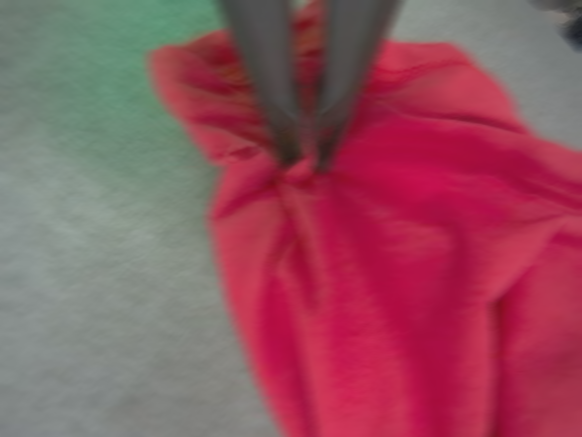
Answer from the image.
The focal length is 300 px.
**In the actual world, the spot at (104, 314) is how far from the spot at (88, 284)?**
Roughly 0.008 meters

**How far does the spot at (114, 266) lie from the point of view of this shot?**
Roughly 0.080 meters

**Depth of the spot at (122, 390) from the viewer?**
Roughly 0.077 meters

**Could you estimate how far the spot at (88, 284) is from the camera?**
Roughly 0.078 meters

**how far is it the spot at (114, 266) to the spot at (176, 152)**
Roughly 0.034 meters

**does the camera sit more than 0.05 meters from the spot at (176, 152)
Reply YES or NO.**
YES

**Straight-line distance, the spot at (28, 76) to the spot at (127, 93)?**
Roughly 0.024 meters

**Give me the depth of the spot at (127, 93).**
Roughly 0.087 meters

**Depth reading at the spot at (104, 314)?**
Roughly 0.078 meters

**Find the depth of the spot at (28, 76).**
Roughly 0.082 meters

